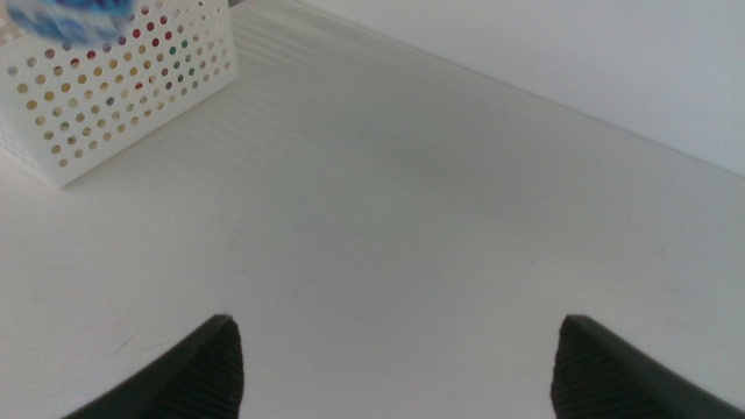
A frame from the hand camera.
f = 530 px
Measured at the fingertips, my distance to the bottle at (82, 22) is 16.9 in.
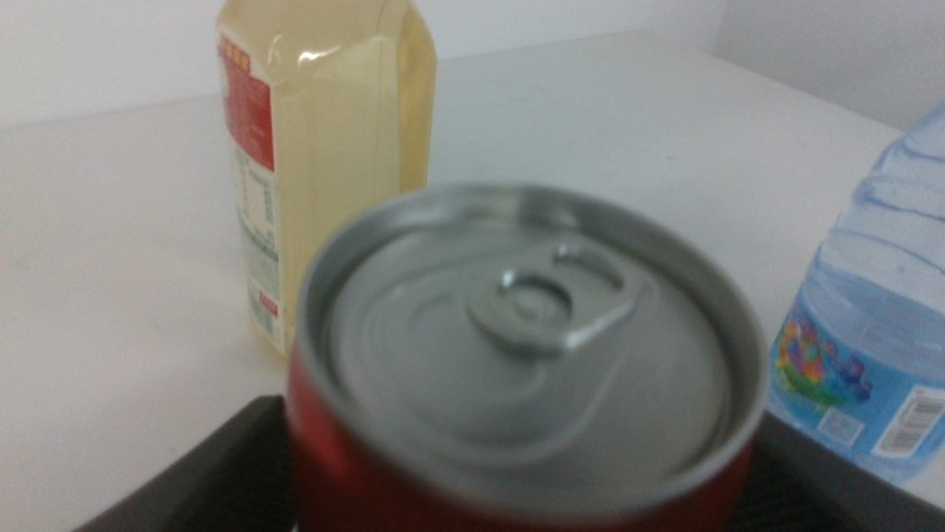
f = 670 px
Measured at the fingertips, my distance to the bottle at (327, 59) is 5.2 in.
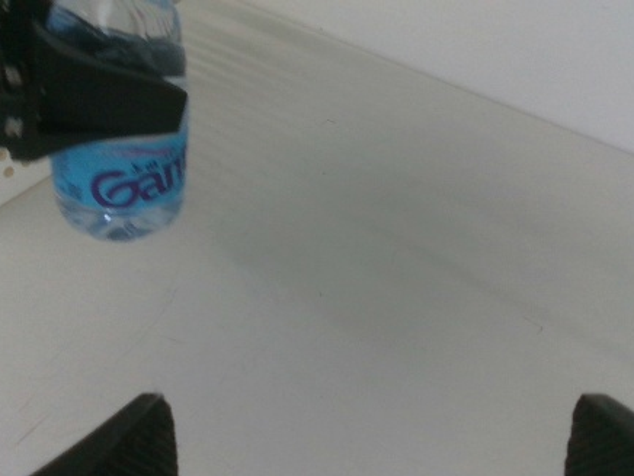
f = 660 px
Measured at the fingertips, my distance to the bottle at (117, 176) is 8.2 in.
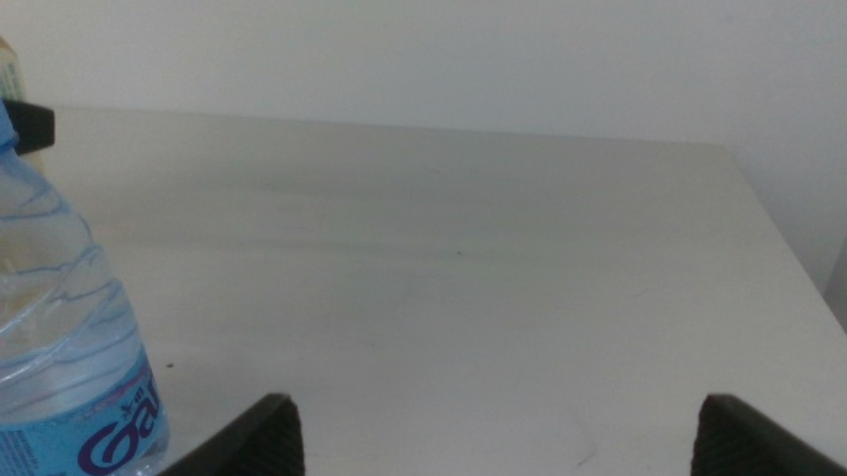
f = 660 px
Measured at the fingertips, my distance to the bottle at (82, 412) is 7.0 in.
